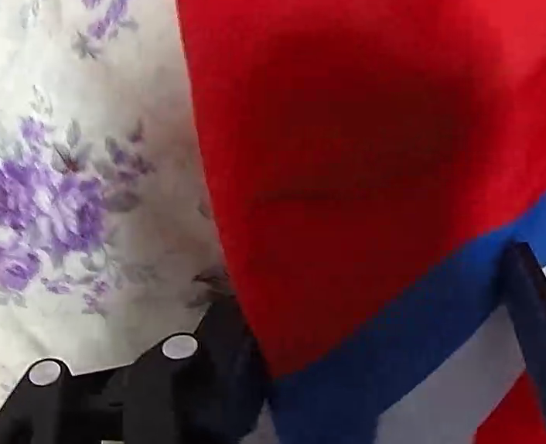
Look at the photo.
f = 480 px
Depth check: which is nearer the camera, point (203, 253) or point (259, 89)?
point (259, 89)
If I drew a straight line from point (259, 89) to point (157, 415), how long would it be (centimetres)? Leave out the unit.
6.3
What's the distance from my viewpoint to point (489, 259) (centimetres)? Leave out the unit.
10.4
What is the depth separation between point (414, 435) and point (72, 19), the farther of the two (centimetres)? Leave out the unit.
2.0
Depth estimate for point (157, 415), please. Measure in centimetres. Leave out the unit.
7.1
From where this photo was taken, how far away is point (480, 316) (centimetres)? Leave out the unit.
10.4
